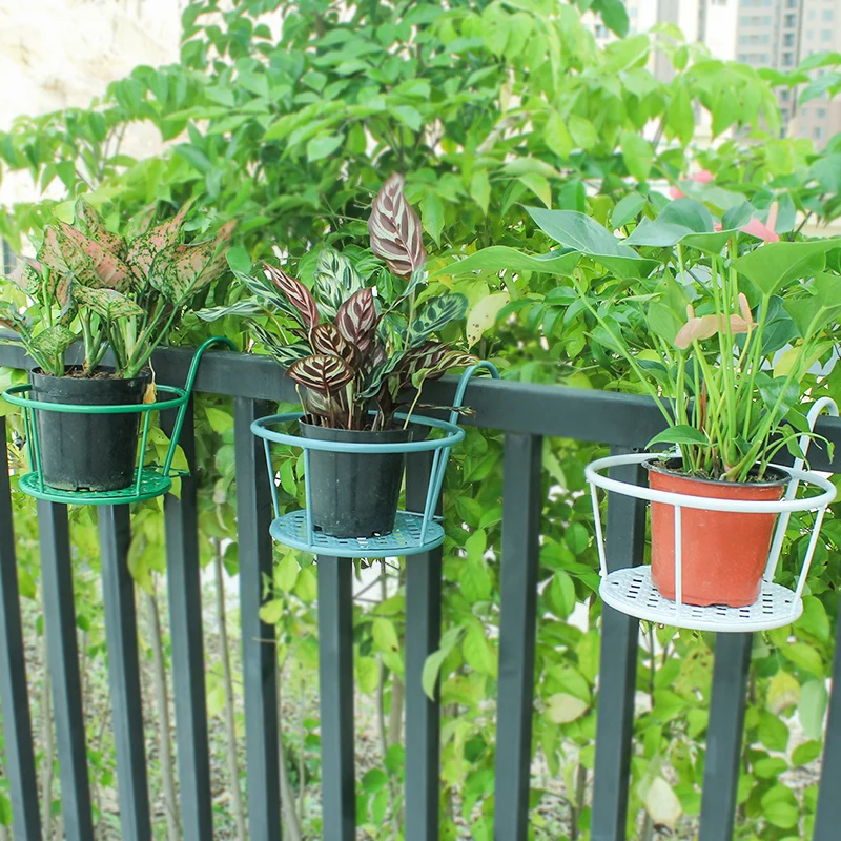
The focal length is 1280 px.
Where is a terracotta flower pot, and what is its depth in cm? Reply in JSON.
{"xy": [712, 538], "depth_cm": 102.1}
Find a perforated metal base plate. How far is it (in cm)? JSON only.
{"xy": [709, 618], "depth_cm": 102.1}
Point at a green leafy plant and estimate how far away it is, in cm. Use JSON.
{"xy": [357, 324], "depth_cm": 113.6}
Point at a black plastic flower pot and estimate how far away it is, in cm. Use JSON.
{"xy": [88, 433], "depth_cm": 129.6}
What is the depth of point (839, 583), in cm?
125.9
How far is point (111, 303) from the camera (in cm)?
121.9
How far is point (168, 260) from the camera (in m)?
1.279
